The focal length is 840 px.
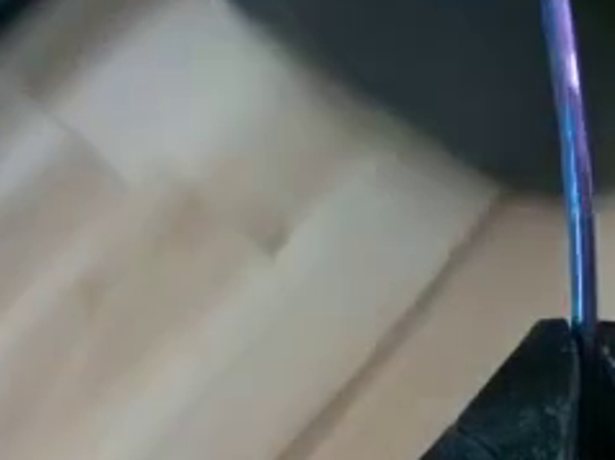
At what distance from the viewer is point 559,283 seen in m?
0.223

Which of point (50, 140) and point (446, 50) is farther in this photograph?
point (50, 140)

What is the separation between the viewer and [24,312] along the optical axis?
0.243 metres

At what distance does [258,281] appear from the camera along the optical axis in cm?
23.6

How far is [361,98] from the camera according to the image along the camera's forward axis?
23.9cm

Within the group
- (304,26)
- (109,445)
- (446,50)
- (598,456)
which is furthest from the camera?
(109,445)

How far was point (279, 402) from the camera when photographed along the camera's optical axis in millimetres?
229

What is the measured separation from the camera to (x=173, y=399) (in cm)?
23.3

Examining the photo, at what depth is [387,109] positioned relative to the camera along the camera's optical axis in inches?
8.80

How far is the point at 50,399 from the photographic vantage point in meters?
0.238

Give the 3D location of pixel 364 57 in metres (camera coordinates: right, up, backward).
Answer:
(0.013, 0.040, -0.195)

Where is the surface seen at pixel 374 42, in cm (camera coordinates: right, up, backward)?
(1.5, 4.1, -18.3)

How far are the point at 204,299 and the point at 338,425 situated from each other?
49 millimetres

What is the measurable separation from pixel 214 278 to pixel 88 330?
0.114ft

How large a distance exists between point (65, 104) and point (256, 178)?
0.186 feet

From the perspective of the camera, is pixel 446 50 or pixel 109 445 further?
pixel 109 445

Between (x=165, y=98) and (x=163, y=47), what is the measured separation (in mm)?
15

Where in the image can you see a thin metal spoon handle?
[572, 127]
